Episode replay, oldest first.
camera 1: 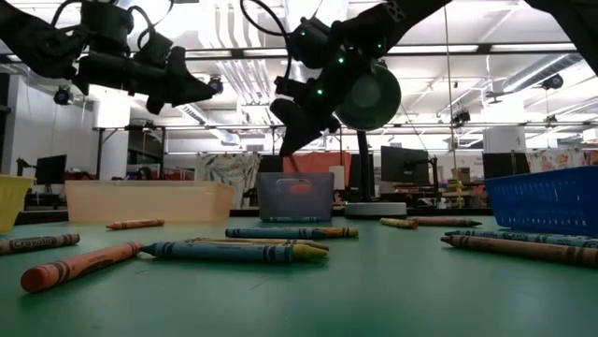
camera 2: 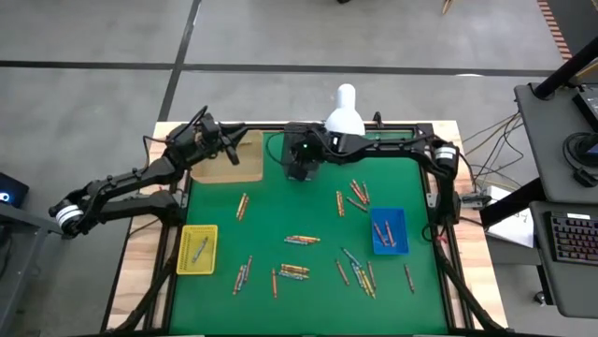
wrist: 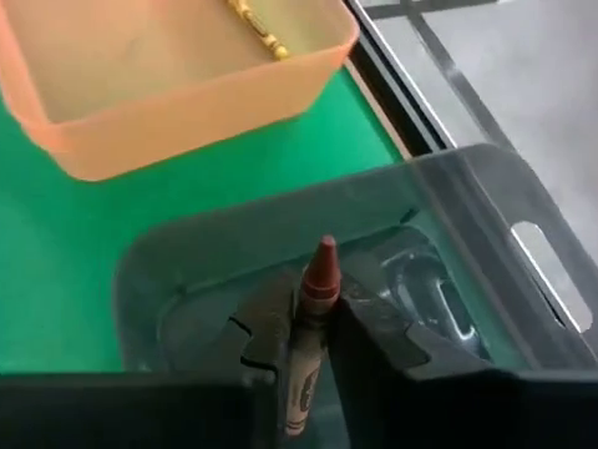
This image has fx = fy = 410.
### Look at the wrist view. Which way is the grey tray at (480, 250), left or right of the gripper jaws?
Right.

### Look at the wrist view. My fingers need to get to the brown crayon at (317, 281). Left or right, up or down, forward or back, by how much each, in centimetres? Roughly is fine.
Left 0 cm, up 1 cm and back 2 cm.

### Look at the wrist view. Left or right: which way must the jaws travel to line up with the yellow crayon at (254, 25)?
Left.

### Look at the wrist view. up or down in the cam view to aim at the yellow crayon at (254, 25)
Up.

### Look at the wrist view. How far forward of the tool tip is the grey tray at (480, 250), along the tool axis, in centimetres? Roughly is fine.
12 cm.

